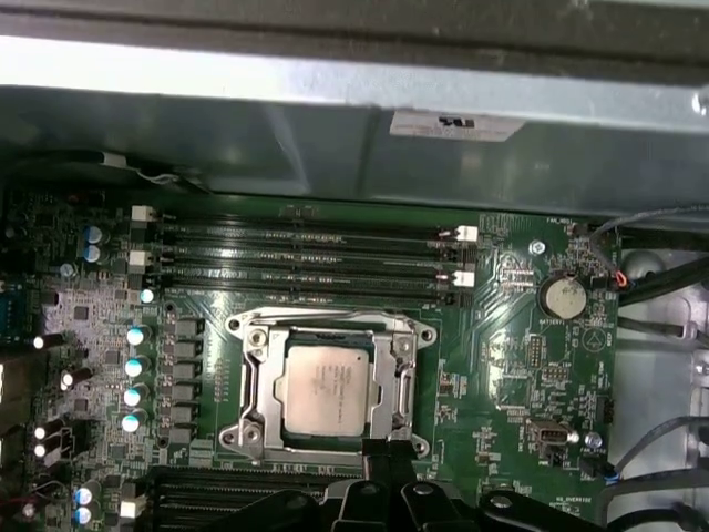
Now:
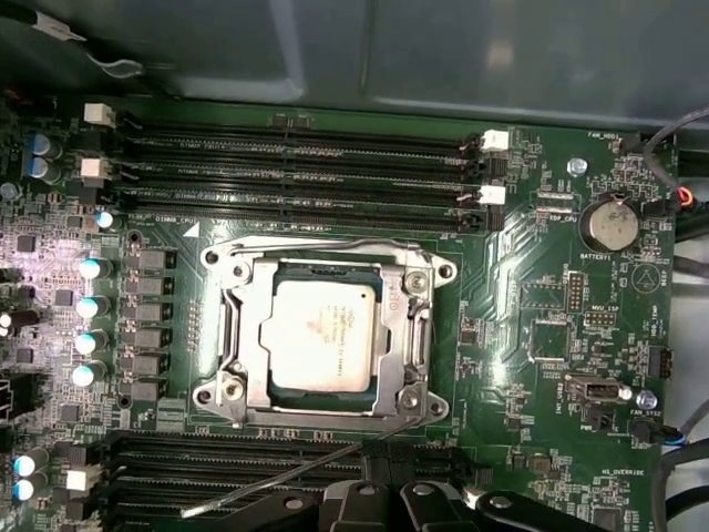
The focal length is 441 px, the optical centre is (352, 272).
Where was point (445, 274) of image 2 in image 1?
[427, 337]
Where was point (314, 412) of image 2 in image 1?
[318, 452]
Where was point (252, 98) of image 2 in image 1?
[266, 192]
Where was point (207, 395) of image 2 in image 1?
[231, 437]
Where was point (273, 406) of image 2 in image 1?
[285, 447]
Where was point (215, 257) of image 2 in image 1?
[237, 324]
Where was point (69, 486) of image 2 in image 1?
[122, 513]
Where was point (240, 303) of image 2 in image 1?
[258, 363]
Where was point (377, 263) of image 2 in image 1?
[370, 330]
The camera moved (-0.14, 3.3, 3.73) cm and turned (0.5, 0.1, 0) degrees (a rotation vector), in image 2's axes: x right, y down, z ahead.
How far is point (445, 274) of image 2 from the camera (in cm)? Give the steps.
Match in image 1: (427, 337)
Lens distortion: small
Without the rotation = (427, 337) rotated by (-0.5, -0.1, 0) degrees = (426, 341)
Disparity in y = 341 - 274 = 67 px
Pixels from centre = 341 - 272 = 69 px
Depth = (focal length * move down - pixels from centre * move ahead) / disparity = (441 * 3.3 - 69 * 3.73) / 67 = (1455.3 - 257.37) / 67 = 1197.93 / 67 = 17.9 cm
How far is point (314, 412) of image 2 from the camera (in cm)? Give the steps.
Match in image 1: (318, 452)
Lens distortion: small
Without the rotation = (318, 452) rotated by (-0.5, -0.1, 0) degrees = (317, 457)
Disparity in y = 457 - 412 = 45 px
Pixels from centre = 457 - 272 = 185 px
Depth = (focal length * move down - pixels from centre * move ahead) / disparity = (441 * 3.3 - 185 * 3.73) / 45 = (1455.3 - 690.05) / 45 = 765.25 / 45 = 17.0 cm
